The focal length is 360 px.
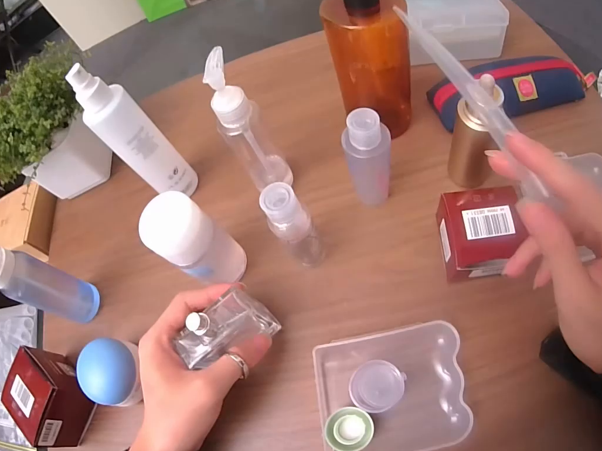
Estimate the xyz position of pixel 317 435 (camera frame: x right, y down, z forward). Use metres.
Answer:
(0.016, 0.161, 0.244)

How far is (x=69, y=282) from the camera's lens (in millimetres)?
309

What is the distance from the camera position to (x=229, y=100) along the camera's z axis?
0.24 metres

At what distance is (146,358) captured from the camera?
23.2 centimetres

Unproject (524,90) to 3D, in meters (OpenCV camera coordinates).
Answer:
(0.229, -0.134, 0.294)

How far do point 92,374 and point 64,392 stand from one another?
0.09 metres

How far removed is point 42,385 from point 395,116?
420 mm

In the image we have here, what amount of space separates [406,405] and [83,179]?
1.475 ft

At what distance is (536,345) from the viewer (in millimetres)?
239

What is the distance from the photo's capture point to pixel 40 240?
390mm

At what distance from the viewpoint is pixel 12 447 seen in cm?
28.3

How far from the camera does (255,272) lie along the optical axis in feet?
1.05

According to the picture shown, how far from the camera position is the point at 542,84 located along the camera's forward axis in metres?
0.29

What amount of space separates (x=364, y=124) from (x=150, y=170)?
19.9 cm

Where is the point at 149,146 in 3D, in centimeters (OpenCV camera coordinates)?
(-13.4, -7.1, 29.7)

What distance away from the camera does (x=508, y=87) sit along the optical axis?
301 millimetres
